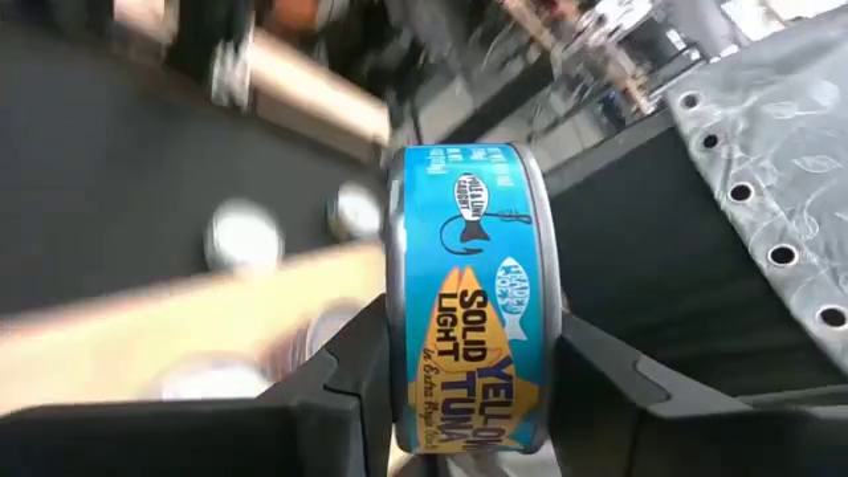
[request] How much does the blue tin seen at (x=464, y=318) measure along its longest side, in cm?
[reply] 6.8
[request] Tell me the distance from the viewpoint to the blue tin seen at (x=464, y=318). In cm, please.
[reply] 8.2
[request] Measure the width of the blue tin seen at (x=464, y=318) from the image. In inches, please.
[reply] 1.3
